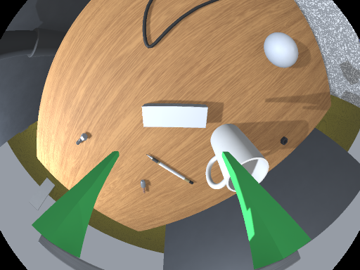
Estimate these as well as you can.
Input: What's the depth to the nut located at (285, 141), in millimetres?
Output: about 253 mm
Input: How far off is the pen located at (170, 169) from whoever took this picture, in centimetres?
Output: about 28.3 cm
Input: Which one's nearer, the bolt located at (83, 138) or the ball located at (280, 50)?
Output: the ball
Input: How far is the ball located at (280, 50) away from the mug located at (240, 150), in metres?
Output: about 0.173 m
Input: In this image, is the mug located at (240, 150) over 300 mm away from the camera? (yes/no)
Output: no
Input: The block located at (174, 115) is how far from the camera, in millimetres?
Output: about 208 mm
